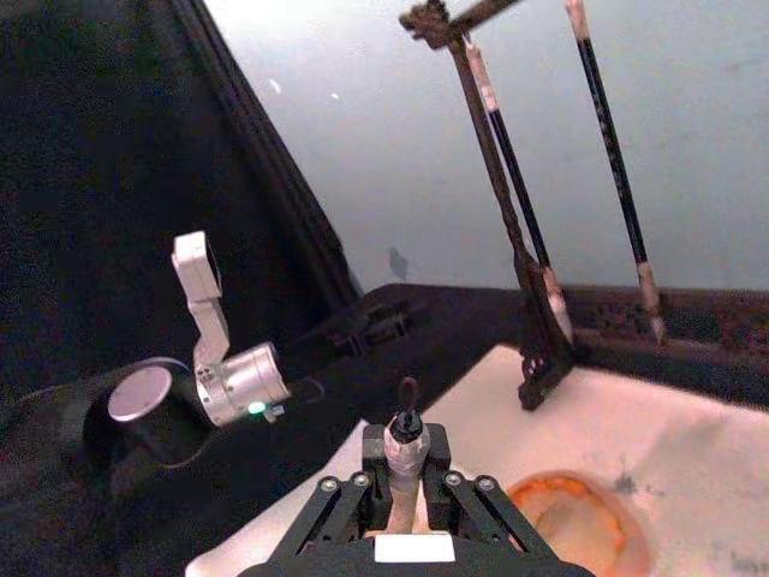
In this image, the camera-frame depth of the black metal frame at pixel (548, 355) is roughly 46.0cm.
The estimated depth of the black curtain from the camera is 89.0cm.
